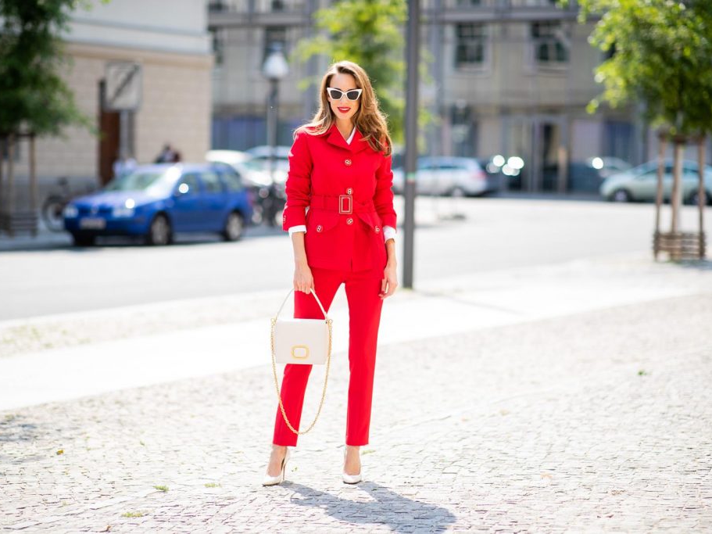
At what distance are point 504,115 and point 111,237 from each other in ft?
114

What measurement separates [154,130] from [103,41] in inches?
116

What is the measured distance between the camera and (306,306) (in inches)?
215

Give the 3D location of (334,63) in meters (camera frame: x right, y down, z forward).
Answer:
(-0.10, -0.92, 5.55)

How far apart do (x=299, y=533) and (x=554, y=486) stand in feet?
4.33

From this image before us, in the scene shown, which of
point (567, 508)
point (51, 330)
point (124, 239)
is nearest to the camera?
point (567, 508)

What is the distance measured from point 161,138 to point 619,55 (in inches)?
673

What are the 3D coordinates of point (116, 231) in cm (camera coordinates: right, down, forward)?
(-413, -62, 2113)

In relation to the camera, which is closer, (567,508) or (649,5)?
(567,508)

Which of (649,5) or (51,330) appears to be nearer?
(51,330)

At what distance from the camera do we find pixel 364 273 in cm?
544

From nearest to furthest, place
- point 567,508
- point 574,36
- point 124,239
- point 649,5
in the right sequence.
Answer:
1. point 567,508
2. point 649,5
3. point 124,239
4. point 574,36

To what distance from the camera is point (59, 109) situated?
73.7 ft

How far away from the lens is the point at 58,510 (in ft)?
16.6

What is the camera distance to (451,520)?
16.1 ft

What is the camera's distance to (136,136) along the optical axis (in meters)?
32.1

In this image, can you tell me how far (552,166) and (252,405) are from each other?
47466 mm

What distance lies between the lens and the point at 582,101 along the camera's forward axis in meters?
53.2

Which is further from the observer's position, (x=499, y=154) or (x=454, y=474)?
(x=499, y=154)

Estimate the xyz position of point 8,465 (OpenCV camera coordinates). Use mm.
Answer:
(-1668, 954, 5874)

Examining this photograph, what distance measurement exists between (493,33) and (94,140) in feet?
92.4

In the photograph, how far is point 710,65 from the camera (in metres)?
17.9

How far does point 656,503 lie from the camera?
5.11 metres
